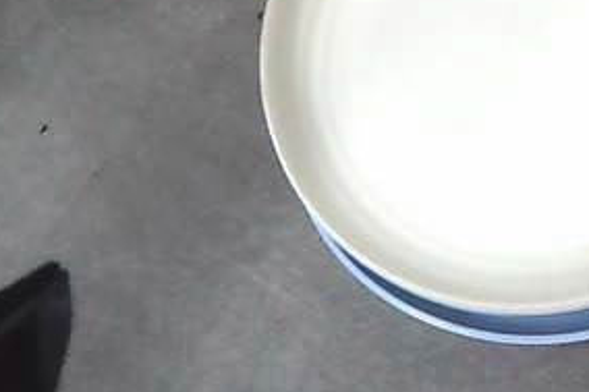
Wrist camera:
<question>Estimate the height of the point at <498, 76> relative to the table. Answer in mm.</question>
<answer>approximately 29 millimeters</answer>
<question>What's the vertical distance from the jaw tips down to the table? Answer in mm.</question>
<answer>approximately 251 millimeters</answer>
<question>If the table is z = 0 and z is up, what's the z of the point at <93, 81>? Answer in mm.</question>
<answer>approximately 0 millimeters</answer>
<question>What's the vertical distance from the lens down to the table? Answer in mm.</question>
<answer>approximately 369 millimeters</answer>
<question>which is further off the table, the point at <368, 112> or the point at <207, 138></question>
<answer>the point at <368, 112></answer>
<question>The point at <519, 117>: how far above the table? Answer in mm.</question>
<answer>approximately 27 millimeters</answer>
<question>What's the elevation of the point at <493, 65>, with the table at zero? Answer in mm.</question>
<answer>approximately 30 millimeters</answer>
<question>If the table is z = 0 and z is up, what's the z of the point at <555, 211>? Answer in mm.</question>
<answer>approximately 22 millimeters</answer>
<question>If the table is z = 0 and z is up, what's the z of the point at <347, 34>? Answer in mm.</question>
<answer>approximately 33 millimeters</answer>
